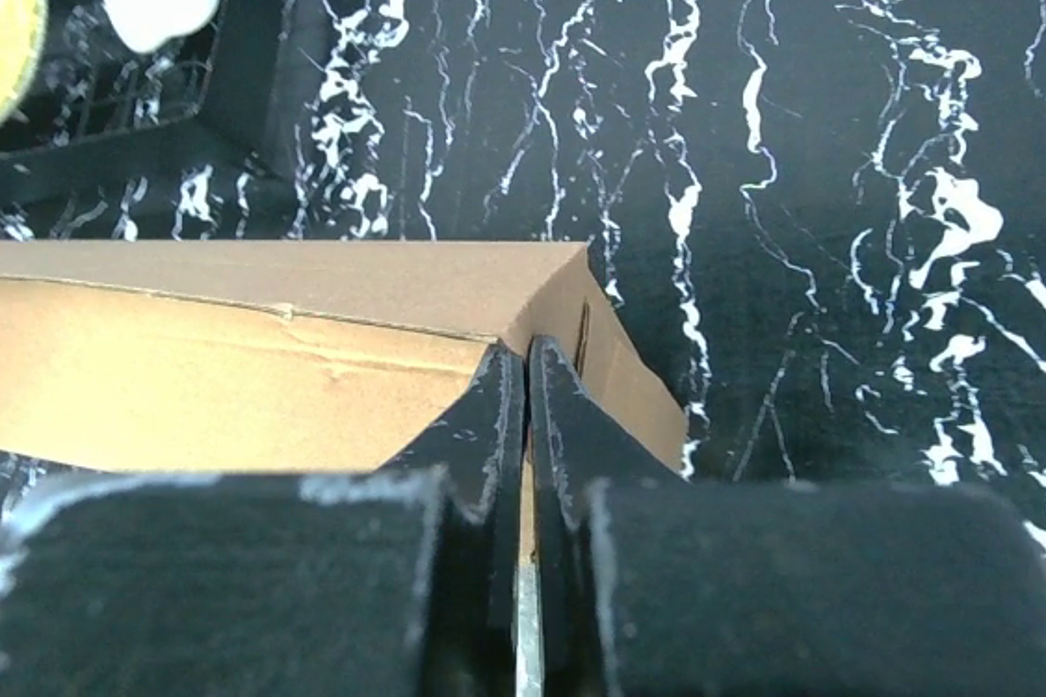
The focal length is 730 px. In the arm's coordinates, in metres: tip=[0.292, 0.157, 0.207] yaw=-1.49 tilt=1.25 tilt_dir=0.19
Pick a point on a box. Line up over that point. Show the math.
Box: pixel (91, 354)
Where the gripper would land: (526, 353)
Error right in the image ~ -0.152 m
Error up in the image ~ 0.018 m
Image right, in the arm's axes = (cos(yaw), sin(yaw)) = (cos(-1.49), sin(-1.49)) = (0.081, -0.997)
Image up, in the arm's axes = (-sin(yaw), cos(yaw)) = (0.997, 0.081)
Move = error right * image right + error up * image up = -0.152 * (0.081, -0.997) + 0.018 * (0.997, 0.081) = (0.006, 0.153) m
Target = tip + move = (0.292, 0.157) + (0.006, 0.153) = (0.298, 0.310) m
Length of the move = sqrt(0.006**2 + 0.153**2) = 0.153 m
Already lined up (within 0.02 m)? 0.153 >= 0.02, so no
